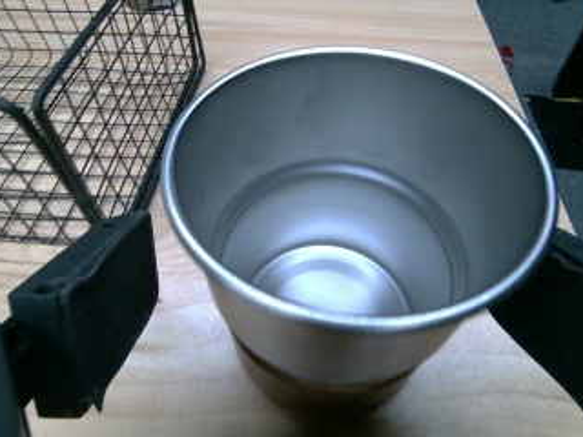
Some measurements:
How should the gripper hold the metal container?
Grip it gently around its sides and keep it upright.
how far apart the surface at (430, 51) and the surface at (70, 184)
Around 232 millimeters.
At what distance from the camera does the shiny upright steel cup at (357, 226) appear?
Around 132 millimeters.
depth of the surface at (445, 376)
Around 135 millimeters.
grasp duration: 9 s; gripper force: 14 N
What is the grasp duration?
9 s
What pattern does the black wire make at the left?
a criss-cross grid
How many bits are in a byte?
eight bits
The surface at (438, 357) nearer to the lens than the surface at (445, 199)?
No.
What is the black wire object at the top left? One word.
basket
